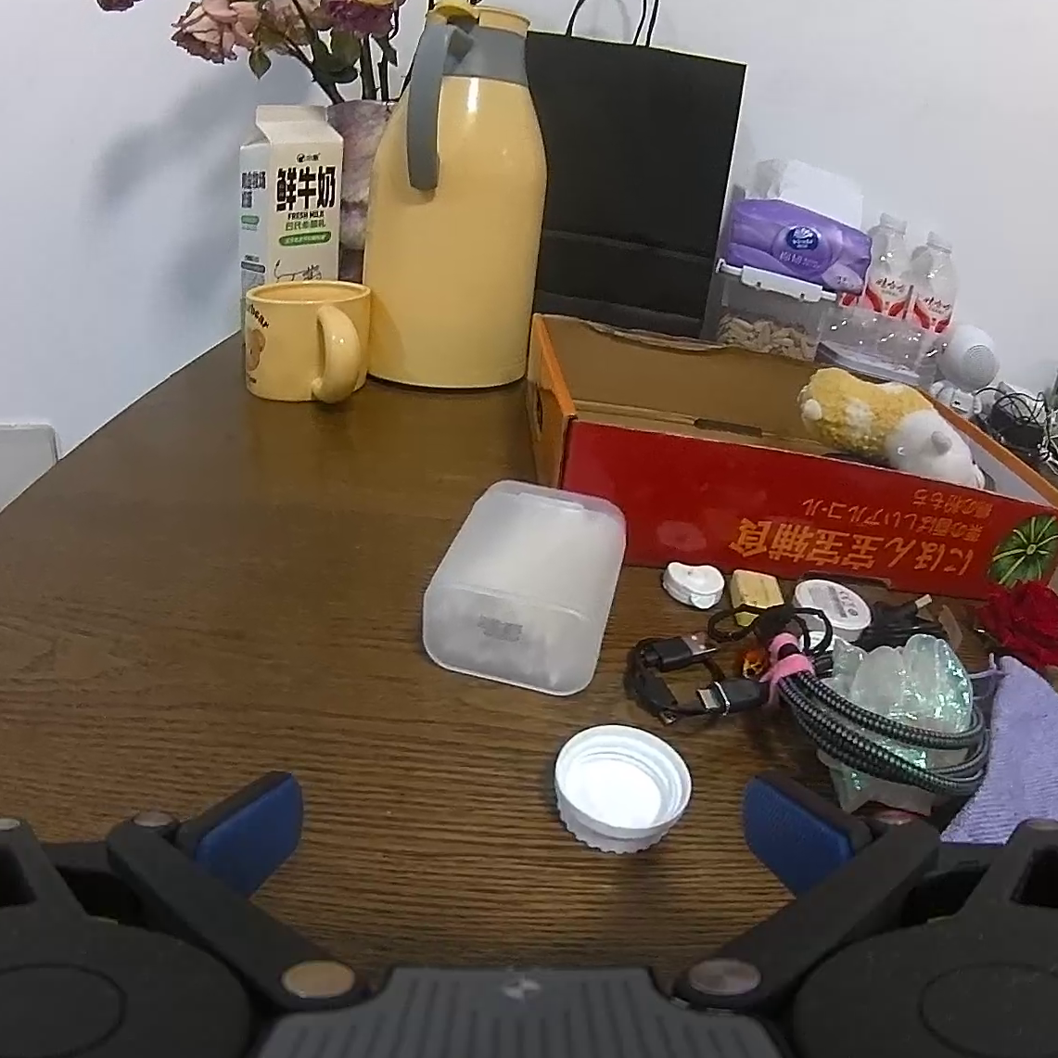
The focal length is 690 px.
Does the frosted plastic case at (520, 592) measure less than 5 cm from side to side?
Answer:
no
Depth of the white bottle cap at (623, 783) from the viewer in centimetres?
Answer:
20.1 cm
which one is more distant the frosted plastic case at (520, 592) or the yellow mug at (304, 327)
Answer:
the yellow mug
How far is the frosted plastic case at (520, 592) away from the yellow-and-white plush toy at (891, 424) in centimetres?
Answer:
32.3 cm
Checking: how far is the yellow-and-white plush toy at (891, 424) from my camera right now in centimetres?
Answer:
40.6 cm
